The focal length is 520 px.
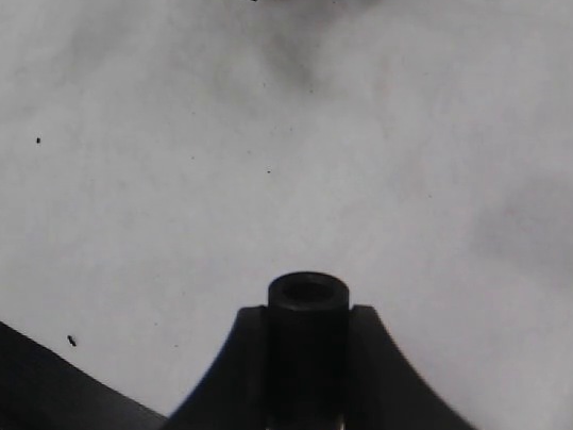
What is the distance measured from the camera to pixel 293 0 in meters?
0.332

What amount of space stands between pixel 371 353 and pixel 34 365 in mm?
321

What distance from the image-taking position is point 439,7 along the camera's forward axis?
311 mm

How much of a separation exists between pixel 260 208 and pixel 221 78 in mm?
90

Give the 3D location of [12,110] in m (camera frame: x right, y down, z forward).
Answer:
(-0.192, -0.074, 0.371)

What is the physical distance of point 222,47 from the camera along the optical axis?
1.117 ft

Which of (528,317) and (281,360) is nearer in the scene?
(281,360)

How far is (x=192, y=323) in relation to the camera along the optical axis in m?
0.331

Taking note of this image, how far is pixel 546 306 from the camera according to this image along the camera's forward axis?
28.8 centimetres

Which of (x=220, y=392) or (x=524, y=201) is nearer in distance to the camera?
(x=220, y=392)

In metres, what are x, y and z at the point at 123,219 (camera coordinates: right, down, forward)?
(-0.106, 0.003, 0.347)

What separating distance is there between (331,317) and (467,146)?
230mm

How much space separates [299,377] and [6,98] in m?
0.352

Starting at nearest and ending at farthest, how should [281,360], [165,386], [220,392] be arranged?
1. [220,392]
2. [281,360]
3. [165,386]

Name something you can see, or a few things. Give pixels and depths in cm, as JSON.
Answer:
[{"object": "black cylindrical sleeve", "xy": [308, 373], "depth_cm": 10.5}]

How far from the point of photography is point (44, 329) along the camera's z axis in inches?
13.89

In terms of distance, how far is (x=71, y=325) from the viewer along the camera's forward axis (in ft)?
1.144

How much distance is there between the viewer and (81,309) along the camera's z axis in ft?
1.143
